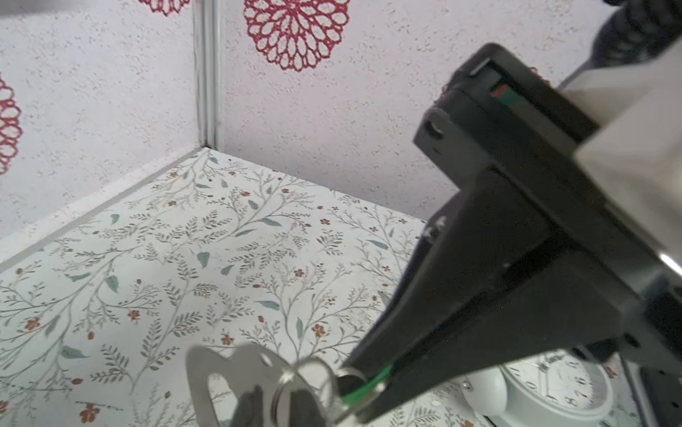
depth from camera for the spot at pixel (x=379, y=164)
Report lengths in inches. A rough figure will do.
approx. 28 inches
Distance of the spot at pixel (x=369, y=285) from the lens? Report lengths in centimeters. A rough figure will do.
approx. 51 centimeters
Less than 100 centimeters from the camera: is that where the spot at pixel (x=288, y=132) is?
yes
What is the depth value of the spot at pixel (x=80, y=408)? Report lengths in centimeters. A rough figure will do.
approx. 30 centimeters
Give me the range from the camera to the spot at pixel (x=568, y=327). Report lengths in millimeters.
approx. 104 millimeters
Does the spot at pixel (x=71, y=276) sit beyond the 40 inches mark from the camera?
no
